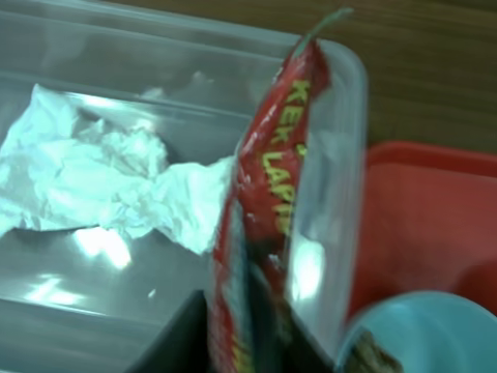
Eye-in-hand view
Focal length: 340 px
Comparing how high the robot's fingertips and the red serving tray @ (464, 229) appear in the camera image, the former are lower.
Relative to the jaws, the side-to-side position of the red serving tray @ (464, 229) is 17.4 centimeters right.
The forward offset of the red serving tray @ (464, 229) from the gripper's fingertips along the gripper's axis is 14.6 centimeters.
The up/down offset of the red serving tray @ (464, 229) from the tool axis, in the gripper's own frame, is 7.0 centimeters down.
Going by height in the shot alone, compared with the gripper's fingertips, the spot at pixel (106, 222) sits higher.
